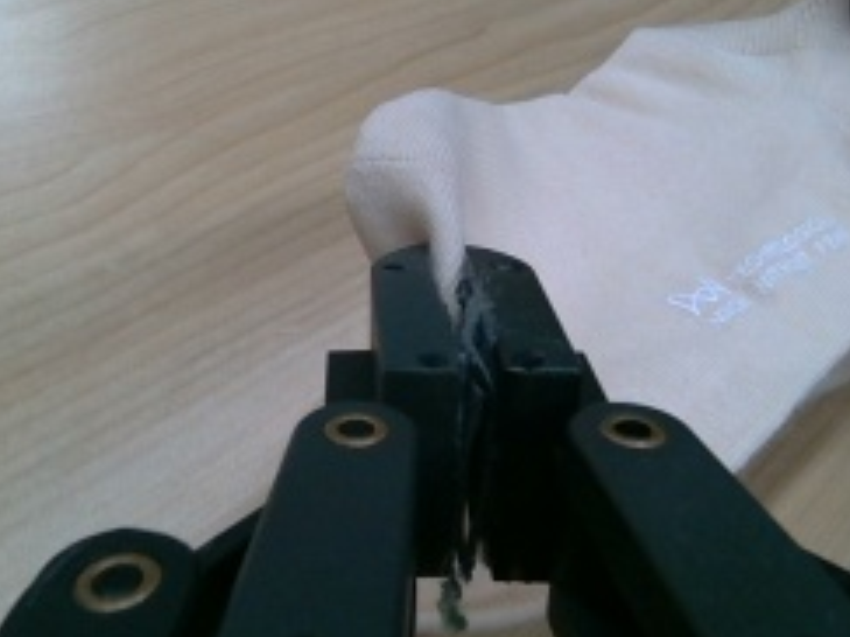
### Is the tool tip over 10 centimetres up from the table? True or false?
false

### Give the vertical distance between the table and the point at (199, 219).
around 0.0 centimetres

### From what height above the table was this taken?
around 15.3 centimetres

